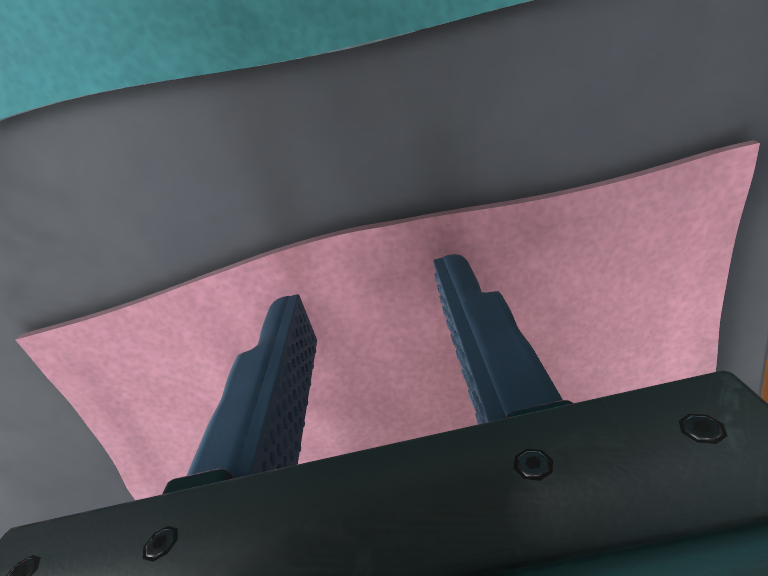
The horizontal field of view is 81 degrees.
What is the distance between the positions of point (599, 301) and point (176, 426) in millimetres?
184

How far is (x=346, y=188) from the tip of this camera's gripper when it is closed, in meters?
0.040

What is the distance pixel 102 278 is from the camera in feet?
0.545

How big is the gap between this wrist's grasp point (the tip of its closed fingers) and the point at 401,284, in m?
0.020

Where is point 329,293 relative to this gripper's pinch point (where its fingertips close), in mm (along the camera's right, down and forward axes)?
(-17, -2, 16)

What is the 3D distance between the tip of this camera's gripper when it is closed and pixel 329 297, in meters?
0.024

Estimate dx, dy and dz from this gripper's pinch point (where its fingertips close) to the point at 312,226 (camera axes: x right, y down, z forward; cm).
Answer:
(-2.2, -2.6, 0.8)

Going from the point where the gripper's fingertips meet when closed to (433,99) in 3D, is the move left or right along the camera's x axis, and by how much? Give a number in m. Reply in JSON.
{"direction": "right", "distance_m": 0.020}

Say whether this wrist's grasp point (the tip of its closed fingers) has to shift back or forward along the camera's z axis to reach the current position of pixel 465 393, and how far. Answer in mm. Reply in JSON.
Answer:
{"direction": "forward", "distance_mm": 42}

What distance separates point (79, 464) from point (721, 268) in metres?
0.286

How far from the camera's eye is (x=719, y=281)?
0.562 ft

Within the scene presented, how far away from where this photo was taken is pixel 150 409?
19.0 centimetres

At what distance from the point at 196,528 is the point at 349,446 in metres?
0.150

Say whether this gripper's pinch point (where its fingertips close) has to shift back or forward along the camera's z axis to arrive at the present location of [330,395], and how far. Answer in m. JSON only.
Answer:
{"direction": "forward", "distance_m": 0.038}

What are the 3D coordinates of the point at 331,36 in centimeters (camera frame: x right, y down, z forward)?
(-1.5, -7.2, 12.8)

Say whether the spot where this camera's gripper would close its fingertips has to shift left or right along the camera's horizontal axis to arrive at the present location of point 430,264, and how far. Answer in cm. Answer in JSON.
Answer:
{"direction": "right", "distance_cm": 2.1}

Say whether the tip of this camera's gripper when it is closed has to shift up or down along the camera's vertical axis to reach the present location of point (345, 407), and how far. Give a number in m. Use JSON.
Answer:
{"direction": "down", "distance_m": 0.047}

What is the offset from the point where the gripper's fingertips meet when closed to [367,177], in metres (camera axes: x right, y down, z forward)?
(-0.002, -0.042, 0.000)

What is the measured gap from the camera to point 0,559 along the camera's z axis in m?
0.065

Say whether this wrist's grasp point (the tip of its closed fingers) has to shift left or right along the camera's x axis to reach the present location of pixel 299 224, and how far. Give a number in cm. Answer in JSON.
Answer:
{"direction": "left", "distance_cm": 2.6}
